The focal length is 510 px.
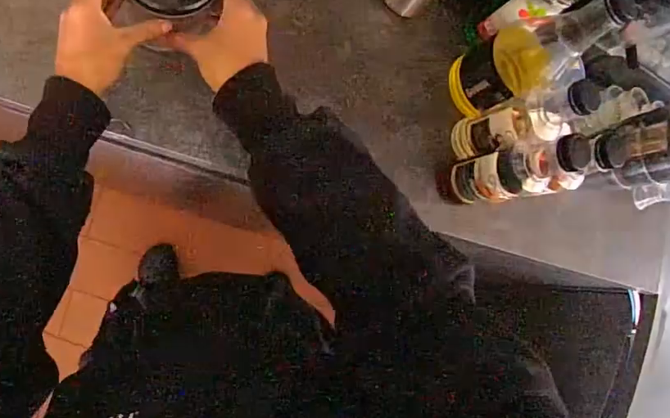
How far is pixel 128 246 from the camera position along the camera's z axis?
124.6 centimetres

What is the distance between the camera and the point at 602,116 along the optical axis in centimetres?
60.0

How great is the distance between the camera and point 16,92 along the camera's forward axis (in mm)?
457

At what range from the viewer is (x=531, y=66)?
54.6cm

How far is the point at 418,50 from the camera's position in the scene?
1.977 feet

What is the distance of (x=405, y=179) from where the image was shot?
1.866ft

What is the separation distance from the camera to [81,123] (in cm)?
35.6

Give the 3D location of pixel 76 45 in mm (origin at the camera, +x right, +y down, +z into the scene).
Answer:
(-205, -132, 352)

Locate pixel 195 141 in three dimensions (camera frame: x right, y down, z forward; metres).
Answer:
(-0.145, -0.070, 0.507)

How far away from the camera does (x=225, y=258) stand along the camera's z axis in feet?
4.031

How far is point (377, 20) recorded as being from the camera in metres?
0.586
